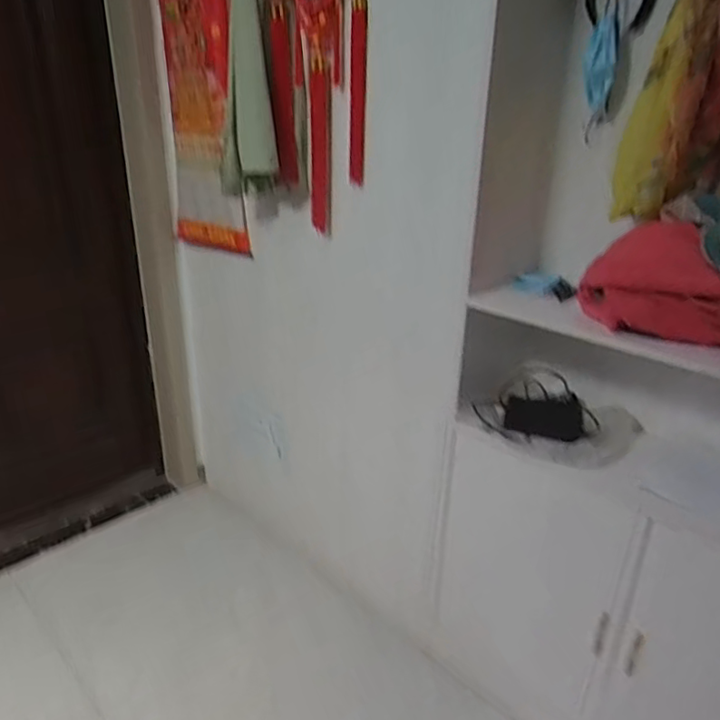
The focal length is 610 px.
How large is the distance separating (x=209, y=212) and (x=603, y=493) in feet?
4.788

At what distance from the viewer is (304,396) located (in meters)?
2.032

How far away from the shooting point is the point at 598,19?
1.309 metres

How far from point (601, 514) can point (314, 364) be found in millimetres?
984

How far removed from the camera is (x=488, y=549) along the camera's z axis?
1609 millimetres

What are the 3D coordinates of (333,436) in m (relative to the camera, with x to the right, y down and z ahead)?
(-0.089, 0.254, 2.001)

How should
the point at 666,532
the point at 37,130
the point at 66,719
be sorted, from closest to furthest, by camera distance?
the point at 666,532, the point at 66,719, the point at 37,130

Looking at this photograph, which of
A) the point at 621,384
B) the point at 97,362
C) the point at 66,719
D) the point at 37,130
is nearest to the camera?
the point at 621,384

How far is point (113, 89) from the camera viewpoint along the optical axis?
6.699ft

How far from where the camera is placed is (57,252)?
83.64 inches

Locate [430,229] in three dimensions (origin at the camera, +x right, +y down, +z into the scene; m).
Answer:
(0.163, -0.302, 1.420)

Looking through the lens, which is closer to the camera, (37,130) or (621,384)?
(621,384)

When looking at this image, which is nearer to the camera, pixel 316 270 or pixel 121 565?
pixel 316 270

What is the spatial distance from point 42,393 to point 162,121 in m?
1.099

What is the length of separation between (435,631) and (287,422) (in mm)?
826

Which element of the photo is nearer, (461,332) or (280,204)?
(461,332)

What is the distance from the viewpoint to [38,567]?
2.141 m

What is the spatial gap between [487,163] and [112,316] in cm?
152.1

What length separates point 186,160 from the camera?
6.728 feet

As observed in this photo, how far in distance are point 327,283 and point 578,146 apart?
0.741 metres

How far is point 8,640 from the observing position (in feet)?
6.090

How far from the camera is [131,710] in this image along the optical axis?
1.626 metres

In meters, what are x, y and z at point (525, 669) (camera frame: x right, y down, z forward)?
(0.438, 0.821, 1.601)
